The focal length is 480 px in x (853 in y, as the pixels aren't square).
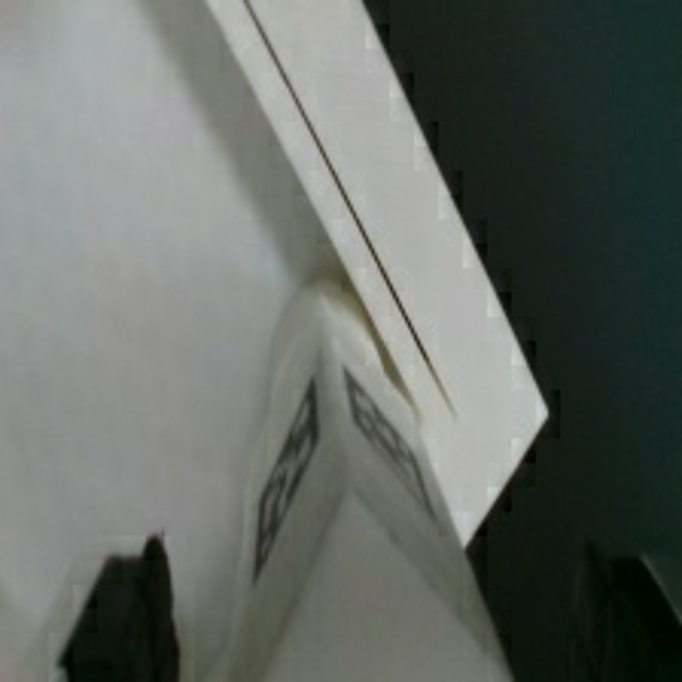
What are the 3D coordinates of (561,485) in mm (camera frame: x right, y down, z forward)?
(81, 32, 181)

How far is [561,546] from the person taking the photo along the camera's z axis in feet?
0.608

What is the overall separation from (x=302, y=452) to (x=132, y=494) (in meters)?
0.095

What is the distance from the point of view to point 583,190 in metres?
0.163

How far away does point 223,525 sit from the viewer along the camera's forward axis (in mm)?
163

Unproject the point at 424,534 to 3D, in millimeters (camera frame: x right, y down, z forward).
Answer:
(14, 19, 83)

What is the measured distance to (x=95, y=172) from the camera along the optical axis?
0.141 meters

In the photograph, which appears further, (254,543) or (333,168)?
(333,168)

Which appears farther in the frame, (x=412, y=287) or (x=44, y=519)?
(x=44, y=519)

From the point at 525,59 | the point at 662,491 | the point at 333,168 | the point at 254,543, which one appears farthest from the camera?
the point at 662,491

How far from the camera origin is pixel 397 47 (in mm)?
148

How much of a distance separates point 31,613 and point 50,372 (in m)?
0.049

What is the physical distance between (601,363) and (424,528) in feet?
0.396

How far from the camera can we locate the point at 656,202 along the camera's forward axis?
6.59 inches

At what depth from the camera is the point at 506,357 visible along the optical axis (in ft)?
0.457

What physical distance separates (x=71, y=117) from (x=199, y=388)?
0.187ft

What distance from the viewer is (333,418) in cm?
8.6

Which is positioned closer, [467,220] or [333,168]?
[333,168]

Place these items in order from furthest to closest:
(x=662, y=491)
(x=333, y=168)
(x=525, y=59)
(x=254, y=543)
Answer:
(x=662, y=491)
(x=525, y=59)
(x=333, y=168)
(x=254, y=543)

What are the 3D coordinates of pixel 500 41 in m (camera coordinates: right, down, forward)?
(0.049, -0.052, 0.152)

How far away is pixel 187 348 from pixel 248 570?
7.3cm

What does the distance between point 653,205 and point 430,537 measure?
5.20 inches

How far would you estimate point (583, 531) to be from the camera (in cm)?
18.6
